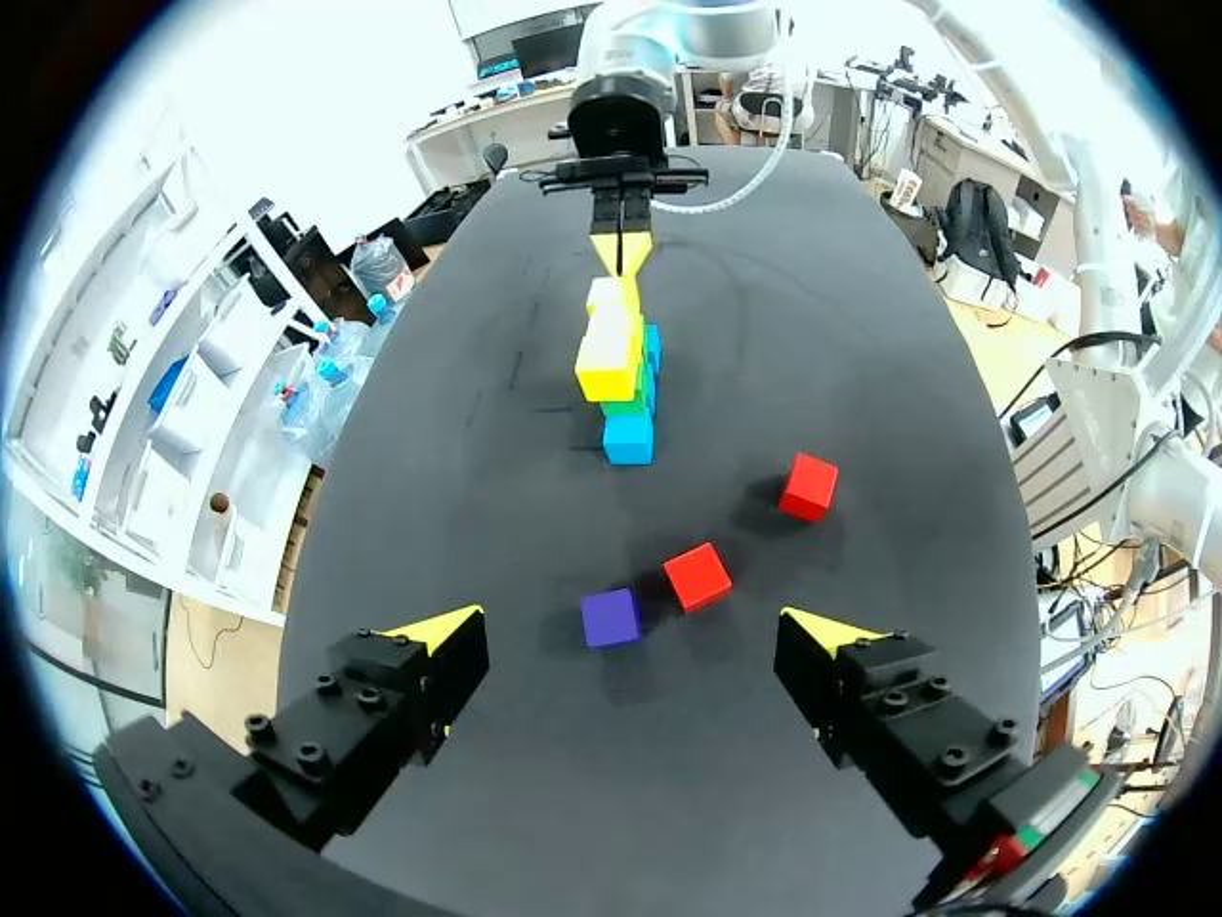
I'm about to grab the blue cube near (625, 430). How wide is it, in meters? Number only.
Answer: 0.034
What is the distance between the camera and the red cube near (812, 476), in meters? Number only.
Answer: 0.239
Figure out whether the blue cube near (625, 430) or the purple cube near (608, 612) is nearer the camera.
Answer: purple cube
